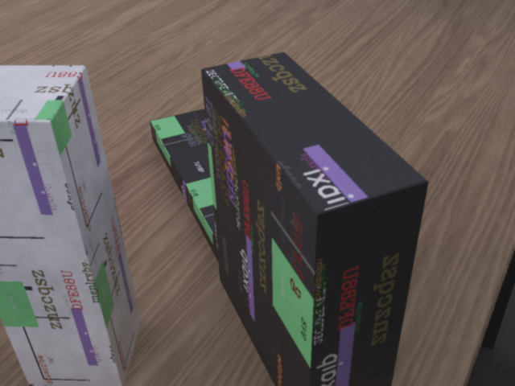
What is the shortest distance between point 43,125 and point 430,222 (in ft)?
1.270

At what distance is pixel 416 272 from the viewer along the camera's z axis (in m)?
0.518

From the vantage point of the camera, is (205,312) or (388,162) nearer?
(388,162)

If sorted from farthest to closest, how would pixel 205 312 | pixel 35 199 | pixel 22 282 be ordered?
pixel 205 312
pixel 22 282
pixel 35 199

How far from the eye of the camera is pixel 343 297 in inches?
12.51

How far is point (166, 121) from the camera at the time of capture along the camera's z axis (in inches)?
26.78

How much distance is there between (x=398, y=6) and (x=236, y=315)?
0.718m

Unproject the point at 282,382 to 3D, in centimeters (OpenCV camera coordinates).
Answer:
(1.7, 12.9, 41.0)

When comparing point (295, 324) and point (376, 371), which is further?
point (376, 371)

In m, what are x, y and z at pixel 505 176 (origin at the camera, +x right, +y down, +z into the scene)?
(0.257, -0.017, 0.625)

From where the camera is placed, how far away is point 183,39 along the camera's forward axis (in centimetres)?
92.5

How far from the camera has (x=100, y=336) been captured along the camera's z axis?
1.301 ft

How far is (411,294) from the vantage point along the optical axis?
0.498m

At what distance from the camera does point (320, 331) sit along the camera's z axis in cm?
32.7

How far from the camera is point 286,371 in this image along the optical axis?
1.291 feet

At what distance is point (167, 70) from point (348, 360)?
0.585m

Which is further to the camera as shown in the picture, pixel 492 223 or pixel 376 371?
pixel 492 223

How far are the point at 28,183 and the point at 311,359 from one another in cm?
18.2

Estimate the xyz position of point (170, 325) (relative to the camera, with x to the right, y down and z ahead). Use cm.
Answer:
(-6.9, 10.5, 47.9)

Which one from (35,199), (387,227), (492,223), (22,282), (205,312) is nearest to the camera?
(387,227)

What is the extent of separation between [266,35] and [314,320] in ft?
2.246

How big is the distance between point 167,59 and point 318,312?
63.2cm

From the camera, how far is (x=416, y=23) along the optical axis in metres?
0.952
